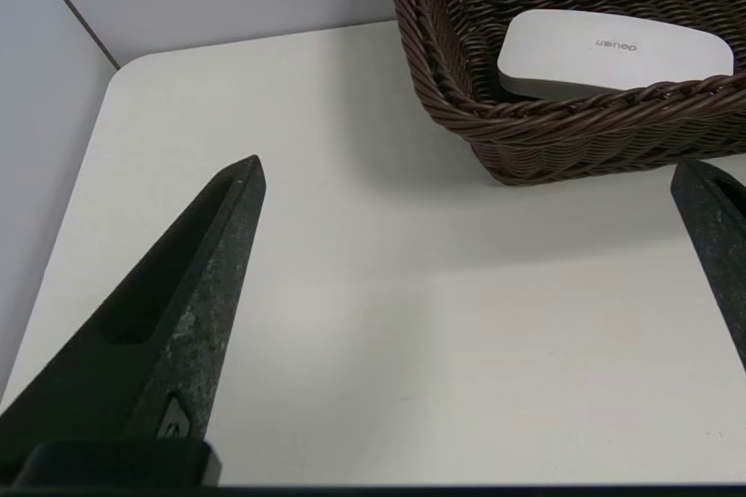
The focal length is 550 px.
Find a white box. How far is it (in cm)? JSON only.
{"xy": [610, 53], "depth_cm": 30.8}
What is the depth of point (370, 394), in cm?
26.3
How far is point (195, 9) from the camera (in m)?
0.401
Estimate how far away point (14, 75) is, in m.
0.330
